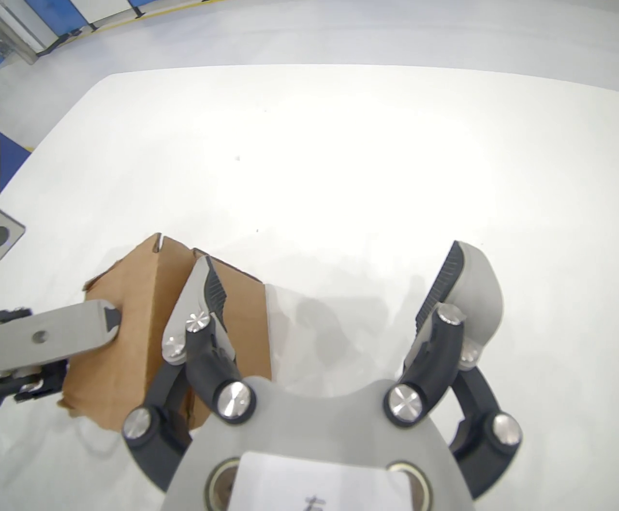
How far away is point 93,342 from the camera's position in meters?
0.091

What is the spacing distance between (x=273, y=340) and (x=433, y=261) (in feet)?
0.456

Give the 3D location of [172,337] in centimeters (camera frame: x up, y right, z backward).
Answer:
(-3.3, -5.4, -8.1)

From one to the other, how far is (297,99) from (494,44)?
1794mm

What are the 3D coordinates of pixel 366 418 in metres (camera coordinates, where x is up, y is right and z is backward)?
(-0.042, 0.011, -0.055)

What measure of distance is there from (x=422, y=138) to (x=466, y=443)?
0.804 feet

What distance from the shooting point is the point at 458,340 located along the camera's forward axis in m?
0.069

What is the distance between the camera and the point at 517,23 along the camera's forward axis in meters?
1.350

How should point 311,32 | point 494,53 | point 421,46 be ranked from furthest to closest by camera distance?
1. point 311,32
2. point 421,46
3. point 494,53

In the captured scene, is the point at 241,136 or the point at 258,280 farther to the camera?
the point at 241,136

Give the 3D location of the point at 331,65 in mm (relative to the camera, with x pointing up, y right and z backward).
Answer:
(254, 15, -315)

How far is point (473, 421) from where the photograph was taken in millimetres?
71

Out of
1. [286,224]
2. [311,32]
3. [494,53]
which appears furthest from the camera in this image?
[311,32]

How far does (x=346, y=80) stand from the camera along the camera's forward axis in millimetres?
294

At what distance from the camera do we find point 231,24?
210.6cm

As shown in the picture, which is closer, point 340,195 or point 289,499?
point 289,499

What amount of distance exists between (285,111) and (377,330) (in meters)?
0.277

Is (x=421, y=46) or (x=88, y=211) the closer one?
(x=88, y=211)

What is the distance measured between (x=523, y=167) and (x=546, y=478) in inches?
8.96

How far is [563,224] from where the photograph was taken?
175 mm

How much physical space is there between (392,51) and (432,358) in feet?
6.363

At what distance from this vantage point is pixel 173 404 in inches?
2.87

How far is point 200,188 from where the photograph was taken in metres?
0.261
